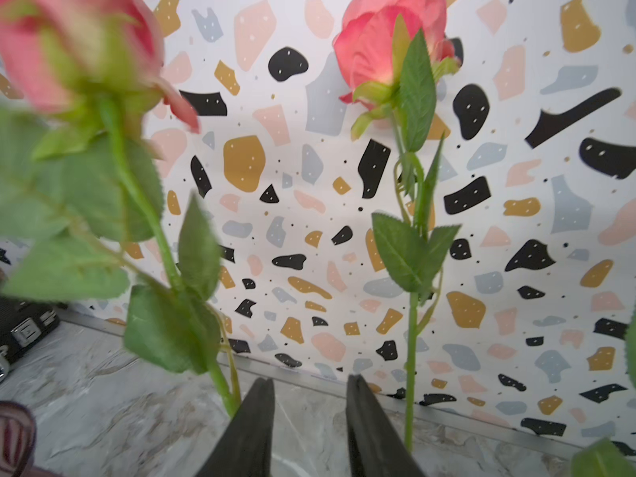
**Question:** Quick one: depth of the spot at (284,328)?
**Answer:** 0.440 m

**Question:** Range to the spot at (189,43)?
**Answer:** 0.263 m

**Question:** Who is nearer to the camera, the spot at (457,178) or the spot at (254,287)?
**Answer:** The spot at (457,178)

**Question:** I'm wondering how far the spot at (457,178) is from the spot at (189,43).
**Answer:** 0.298 m

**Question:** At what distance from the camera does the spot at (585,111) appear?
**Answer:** 0.229 m

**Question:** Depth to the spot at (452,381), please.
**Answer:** 0.411 m

